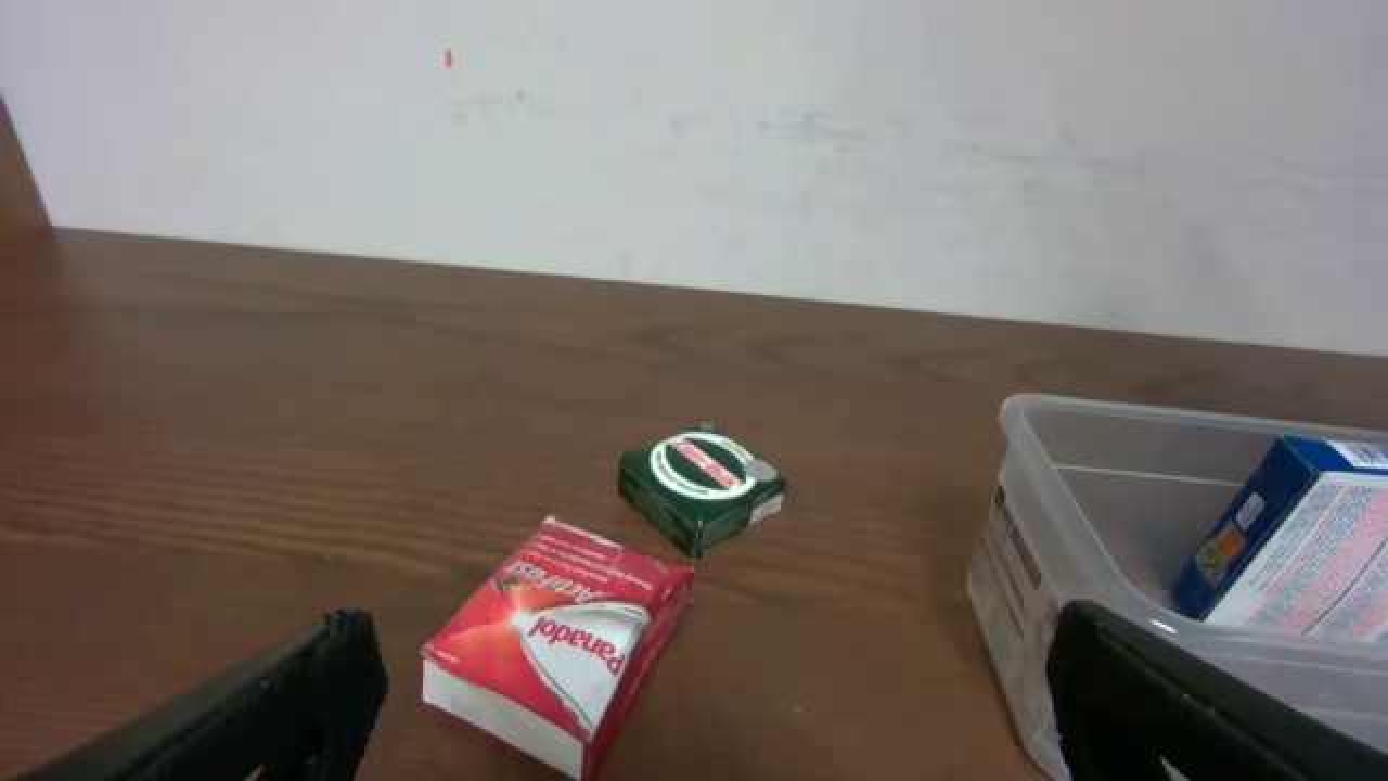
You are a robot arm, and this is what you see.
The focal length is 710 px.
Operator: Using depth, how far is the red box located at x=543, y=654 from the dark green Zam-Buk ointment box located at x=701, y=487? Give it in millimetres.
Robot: 124mm
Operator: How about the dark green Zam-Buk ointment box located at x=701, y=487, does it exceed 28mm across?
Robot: Yep
